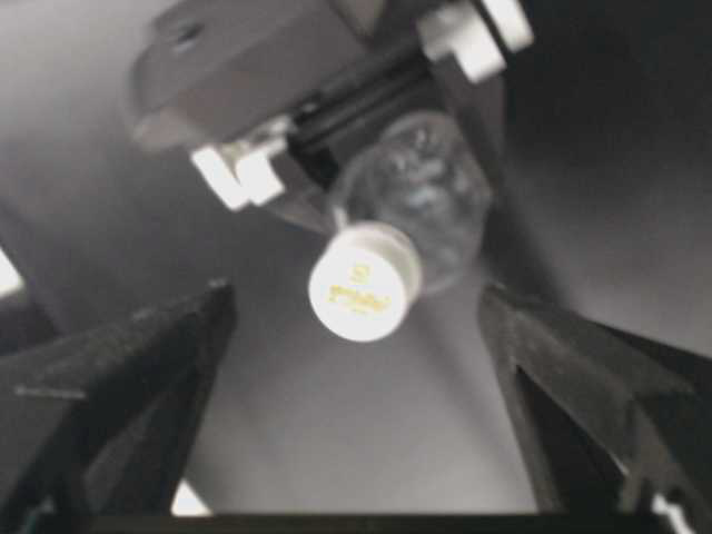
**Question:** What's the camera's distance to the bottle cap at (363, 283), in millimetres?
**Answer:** Roughly 215 mm

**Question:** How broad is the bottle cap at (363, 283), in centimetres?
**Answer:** Roughly 3.1 cm

